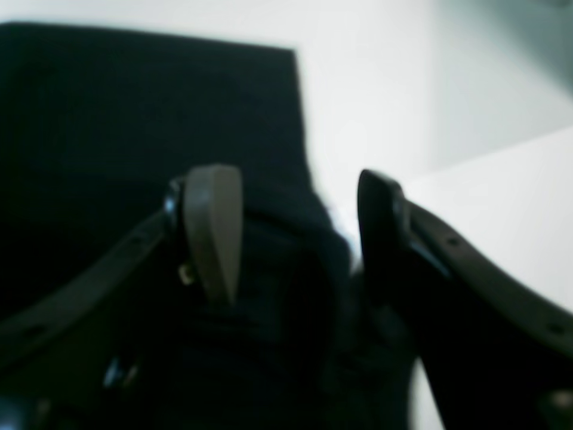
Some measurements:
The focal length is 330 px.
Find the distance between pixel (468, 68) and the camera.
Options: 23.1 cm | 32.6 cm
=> 23.1 cm
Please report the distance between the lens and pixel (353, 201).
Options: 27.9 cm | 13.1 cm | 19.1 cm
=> 19.1 cm
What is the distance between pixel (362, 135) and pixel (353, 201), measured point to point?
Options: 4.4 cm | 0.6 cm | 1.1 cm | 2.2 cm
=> 4.4 cm
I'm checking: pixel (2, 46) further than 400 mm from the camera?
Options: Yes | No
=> No
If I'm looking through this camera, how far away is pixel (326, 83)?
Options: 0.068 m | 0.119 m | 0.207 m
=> 0.207 m
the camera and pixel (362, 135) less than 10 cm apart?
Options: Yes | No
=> No
